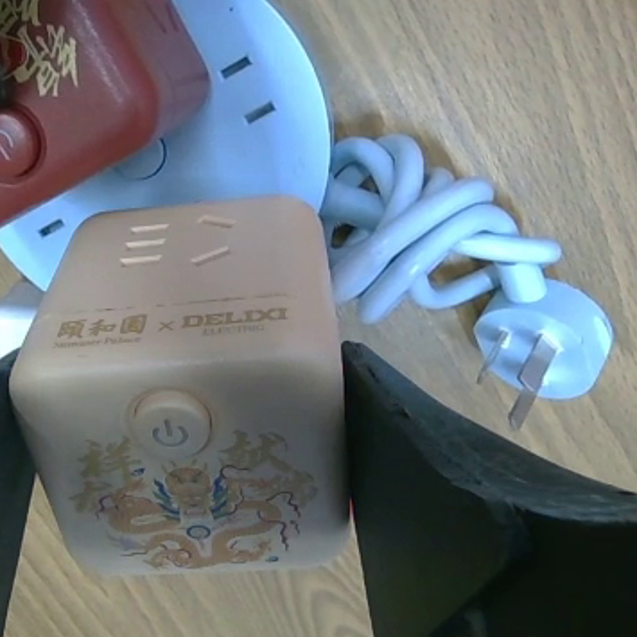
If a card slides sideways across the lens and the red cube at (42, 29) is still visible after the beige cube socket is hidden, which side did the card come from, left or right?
Right
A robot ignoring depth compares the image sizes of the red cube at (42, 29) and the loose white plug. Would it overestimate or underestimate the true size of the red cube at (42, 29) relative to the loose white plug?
Overestimate
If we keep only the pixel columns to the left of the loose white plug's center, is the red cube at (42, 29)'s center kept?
Yes
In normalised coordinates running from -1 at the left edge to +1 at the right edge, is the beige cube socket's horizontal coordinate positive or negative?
Negative
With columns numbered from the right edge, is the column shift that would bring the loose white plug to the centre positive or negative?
Positive
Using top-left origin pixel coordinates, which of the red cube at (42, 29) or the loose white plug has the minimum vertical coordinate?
The red cube
